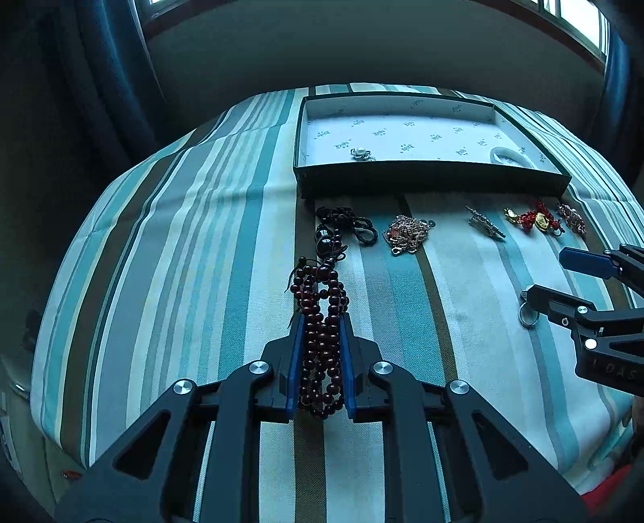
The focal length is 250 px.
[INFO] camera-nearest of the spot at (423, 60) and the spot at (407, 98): the spot at (407, 98)
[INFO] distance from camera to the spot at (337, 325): 5 inches
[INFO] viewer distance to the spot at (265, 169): 10 inches
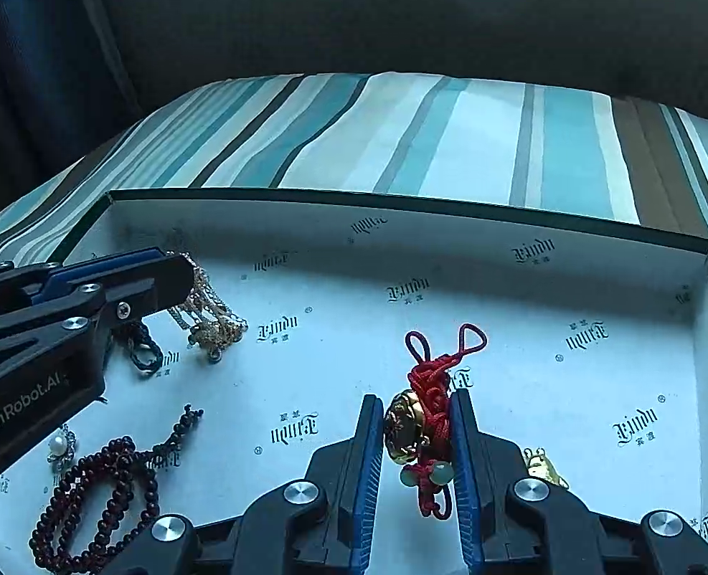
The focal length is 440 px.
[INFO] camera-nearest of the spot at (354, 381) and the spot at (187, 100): the spot at (354, 381)
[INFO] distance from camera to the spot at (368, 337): 7 inches
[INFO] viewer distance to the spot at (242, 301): 8 inches
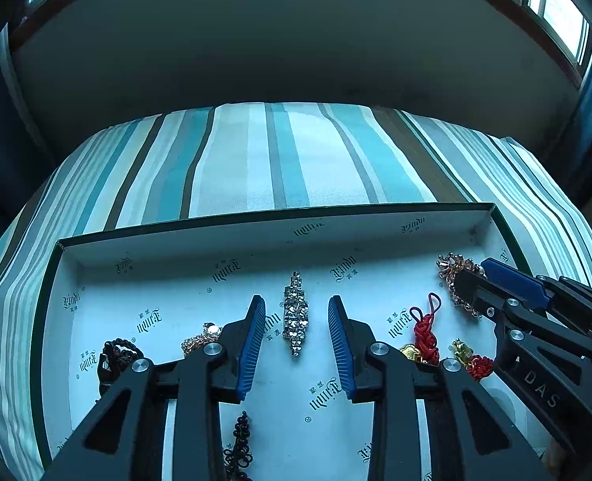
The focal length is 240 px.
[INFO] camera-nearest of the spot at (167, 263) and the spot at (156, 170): the spot at (167, 263)
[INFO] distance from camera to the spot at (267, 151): 8 inches
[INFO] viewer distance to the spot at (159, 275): 5 inches
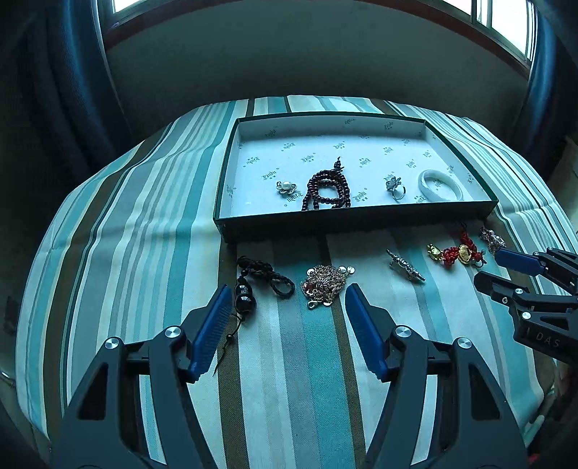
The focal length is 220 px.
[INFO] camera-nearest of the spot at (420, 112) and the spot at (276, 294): the spot at (276, 294)
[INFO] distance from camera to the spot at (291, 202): 9 inches
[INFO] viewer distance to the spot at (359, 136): 13 inches
